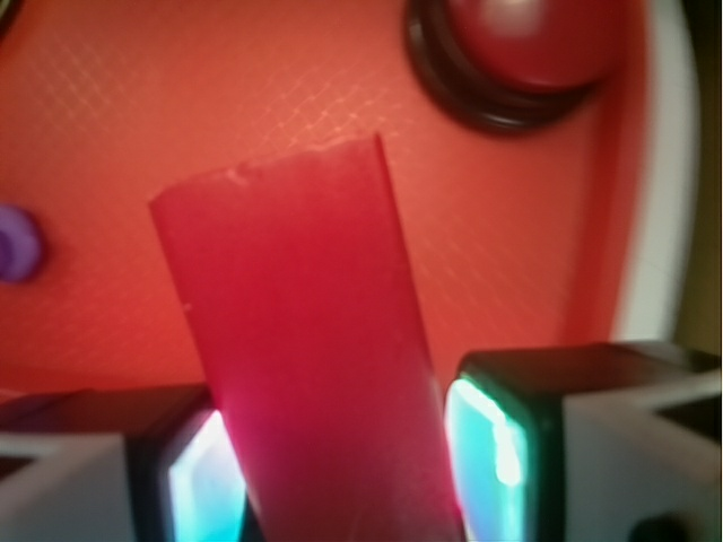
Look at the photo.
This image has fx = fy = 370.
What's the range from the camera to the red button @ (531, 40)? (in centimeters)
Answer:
12.6 centimetres
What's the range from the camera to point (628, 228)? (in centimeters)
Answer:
15.0 centimetres
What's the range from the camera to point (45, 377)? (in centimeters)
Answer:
16.7 centimetres
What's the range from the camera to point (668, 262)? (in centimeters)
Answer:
16.5 centimetres
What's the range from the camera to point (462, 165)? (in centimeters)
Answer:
15.8 centimetres
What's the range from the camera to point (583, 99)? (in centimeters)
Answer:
15.0 centimetres
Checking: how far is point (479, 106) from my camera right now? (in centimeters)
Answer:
14.7 centimetres
